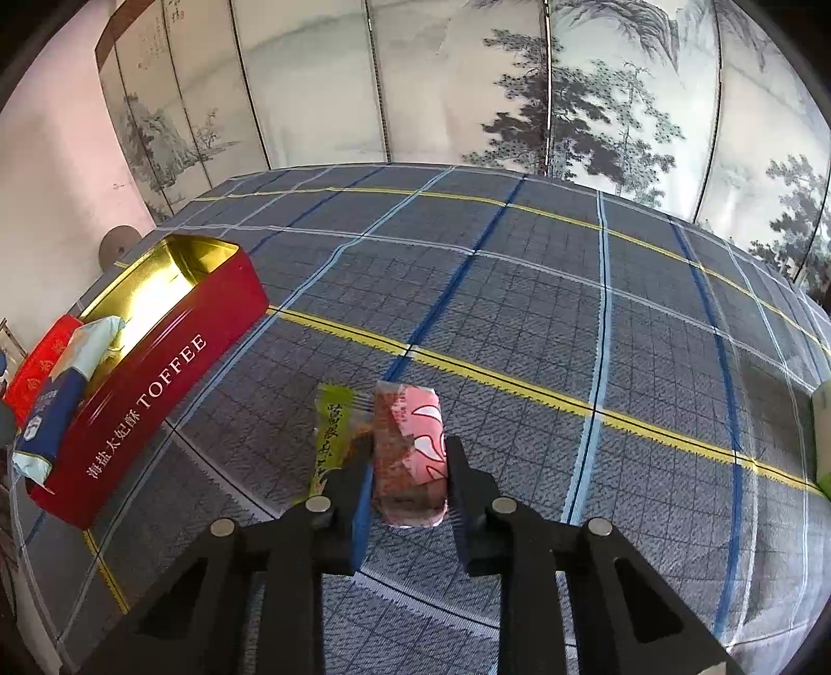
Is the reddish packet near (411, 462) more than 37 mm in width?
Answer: No.
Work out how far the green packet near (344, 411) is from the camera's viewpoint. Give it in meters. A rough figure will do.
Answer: ~0.14 m.
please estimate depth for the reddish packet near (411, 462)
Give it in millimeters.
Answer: ~102 mm.
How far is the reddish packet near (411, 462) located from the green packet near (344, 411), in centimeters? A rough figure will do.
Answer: ~5 cm.
